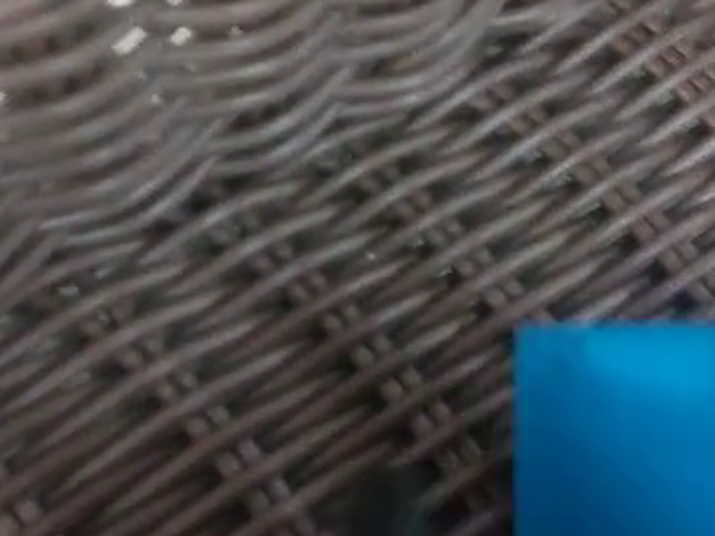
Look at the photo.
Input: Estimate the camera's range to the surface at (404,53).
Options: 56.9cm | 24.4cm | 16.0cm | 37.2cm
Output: 16.0cm
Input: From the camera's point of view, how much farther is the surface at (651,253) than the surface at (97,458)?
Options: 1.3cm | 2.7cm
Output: 2.7cm
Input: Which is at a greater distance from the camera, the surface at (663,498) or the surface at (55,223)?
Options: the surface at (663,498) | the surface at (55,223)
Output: the surface at (55,223)
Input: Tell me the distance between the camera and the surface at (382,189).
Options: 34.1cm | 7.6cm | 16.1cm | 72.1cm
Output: 16.1cm
